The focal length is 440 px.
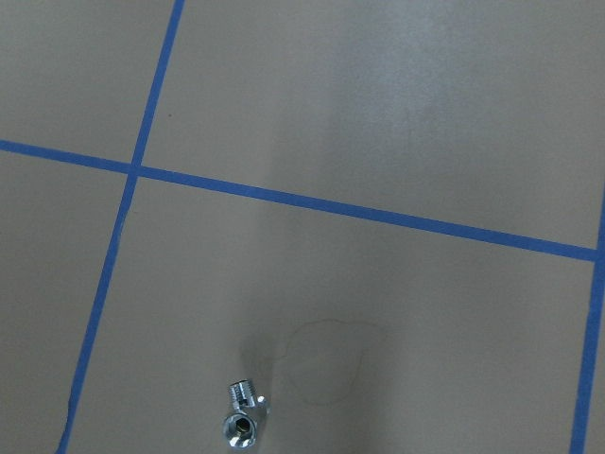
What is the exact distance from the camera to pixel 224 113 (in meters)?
0.40

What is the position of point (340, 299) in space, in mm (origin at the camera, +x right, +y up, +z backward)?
(32, -62, -364)

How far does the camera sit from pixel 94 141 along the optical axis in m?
0.41

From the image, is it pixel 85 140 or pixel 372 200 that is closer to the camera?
pixel 372 200

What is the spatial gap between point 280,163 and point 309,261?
0.299ft

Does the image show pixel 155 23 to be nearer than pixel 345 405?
No

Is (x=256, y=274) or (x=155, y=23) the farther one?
(x=155, y=23)

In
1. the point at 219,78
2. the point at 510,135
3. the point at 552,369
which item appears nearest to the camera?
the point at 552,369

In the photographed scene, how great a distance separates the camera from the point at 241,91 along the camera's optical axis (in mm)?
401

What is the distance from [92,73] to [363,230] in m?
0.30

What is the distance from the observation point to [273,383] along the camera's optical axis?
36.2 centimetres

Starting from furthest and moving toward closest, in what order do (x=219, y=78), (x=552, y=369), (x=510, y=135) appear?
(x=219, y=78)
(x=510, y=135)
(x=552, y=369)

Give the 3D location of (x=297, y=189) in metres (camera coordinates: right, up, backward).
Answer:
(-0.005, 0.031, -0.382)

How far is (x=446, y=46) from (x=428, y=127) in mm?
75

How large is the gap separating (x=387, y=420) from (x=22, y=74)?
47.1 centimetres

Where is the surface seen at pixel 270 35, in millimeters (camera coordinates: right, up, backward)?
(-30, 177, -406)

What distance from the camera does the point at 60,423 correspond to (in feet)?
1.25

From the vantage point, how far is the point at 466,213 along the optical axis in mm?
361

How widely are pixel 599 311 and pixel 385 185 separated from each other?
0.633 feet

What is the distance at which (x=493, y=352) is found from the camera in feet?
1.13

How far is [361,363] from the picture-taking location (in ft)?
1.17

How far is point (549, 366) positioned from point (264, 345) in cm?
22.6

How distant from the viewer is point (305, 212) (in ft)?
1.24
